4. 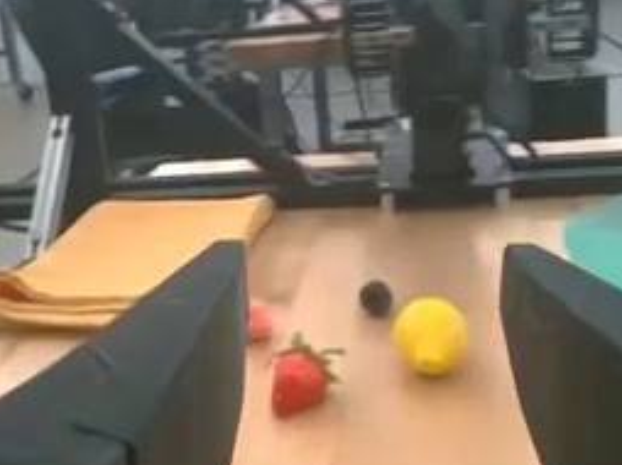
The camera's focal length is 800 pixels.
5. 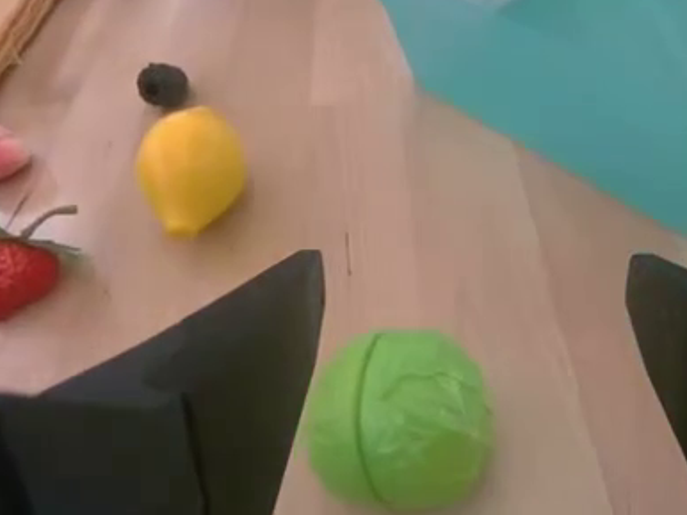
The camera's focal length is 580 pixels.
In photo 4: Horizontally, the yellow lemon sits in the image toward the right.
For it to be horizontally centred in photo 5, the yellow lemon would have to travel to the right.
